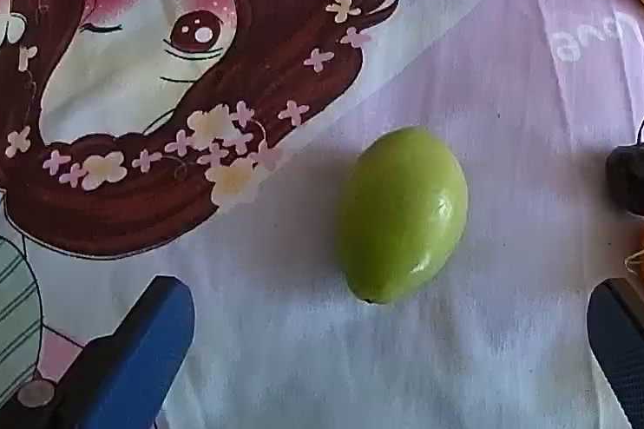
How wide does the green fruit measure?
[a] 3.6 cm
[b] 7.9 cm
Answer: [a] 3.6 cm
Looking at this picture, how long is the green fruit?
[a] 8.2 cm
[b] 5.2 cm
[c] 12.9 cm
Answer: [b] 5.2 cm
